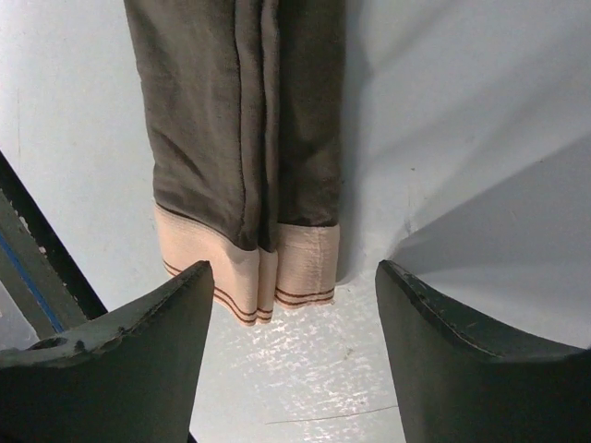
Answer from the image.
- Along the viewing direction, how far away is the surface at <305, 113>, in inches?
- In camera coordinates, the surface at <305, 113> has a depth of 5.0 inches.
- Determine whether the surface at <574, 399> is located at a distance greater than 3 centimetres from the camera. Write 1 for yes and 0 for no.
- 1
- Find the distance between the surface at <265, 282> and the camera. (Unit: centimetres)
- The surface at <265, 282> has a depth from the camera of 15.2 centimetres.
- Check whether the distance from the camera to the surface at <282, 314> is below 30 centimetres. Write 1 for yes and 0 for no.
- 1
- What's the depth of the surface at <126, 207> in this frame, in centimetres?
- In this image, the depth of the surface at <126, 207> is roughly 23.1 centimetres.
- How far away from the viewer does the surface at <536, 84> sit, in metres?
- From the viewpoint of this photo, the surface at <536, 84> is 0.104 metres away.
